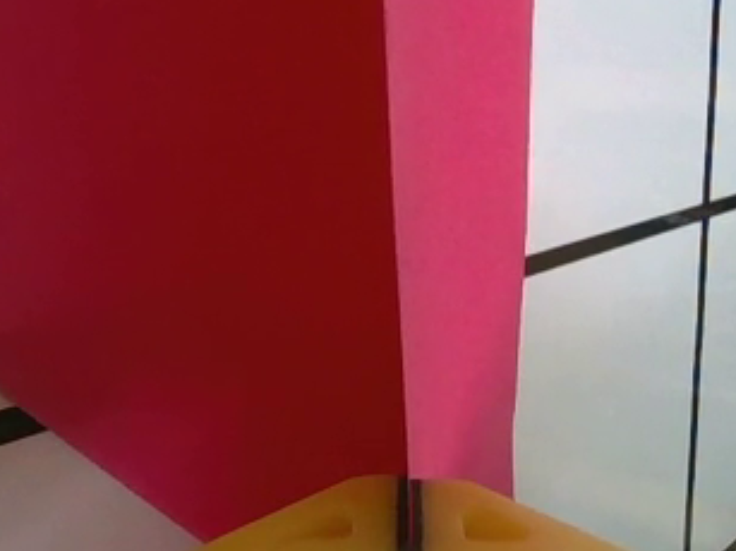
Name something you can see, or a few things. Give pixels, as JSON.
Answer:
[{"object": "paper", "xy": [233, 80]}]

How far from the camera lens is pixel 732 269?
24.0 cm

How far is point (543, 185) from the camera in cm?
17.2

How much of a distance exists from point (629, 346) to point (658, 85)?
0.057 meters

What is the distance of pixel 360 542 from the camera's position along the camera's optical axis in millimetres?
78

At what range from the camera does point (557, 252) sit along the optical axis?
0.179 m

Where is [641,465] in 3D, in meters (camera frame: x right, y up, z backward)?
(0.063, -0.043, -0.220)

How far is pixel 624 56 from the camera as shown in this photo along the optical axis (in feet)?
0.610

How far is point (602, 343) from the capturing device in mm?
198

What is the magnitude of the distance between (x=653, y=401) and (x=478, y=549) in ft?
0.502

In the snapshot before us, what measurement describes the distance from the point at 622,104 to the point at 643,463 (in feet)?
0.279

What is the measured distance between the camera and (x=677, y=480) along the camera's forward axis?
235mm

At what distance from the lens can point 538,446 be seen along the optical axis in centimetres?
18.7

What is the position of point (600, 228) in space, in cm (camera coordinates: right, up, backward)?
(4.7, 1.0, -19.0)
